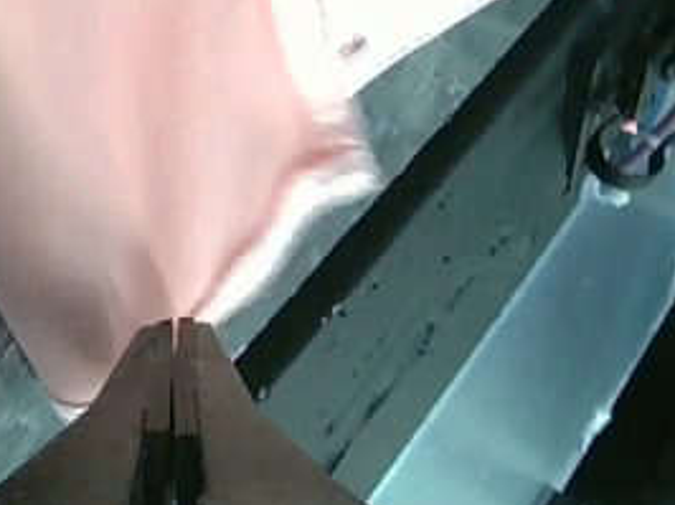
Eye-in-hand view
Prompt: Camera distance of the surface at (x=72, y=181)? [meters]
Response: 0.117 meters.

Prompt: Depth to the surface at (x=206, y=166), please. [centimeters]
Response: 13.7 centimeters.

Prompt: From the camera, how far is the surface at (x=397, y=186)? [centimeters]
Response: 28.3 centimeters.

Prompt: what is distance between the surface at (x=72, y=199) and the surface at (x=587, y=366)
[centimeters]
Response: 58.7 centimeters.

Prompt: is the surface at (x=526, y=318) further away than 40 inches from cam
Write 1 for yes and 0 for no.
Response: 0

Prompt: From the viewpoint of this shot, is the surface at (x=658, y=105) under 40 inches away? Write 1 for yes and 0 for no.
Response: 1

